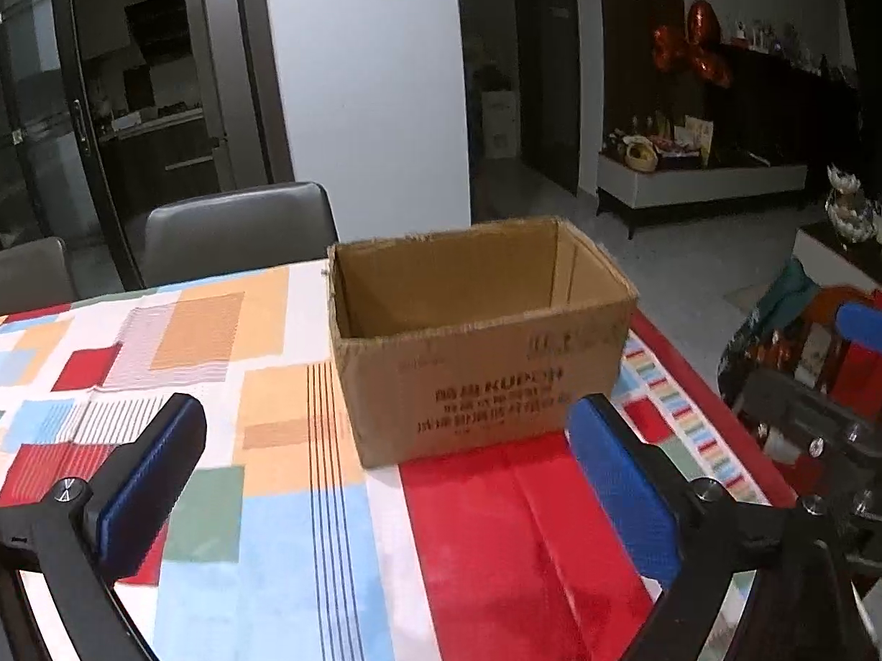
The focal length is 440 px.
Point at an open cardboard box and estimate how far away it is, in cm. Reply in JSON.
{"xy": [478, 351], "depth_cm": 29.9}
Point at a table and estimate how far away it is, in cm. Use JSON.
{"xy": [34, 394], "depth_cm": 46.4}
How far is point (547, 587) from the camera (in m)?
0.244
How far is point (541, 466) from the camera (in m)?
0.342
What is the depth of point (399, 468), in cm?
36.3
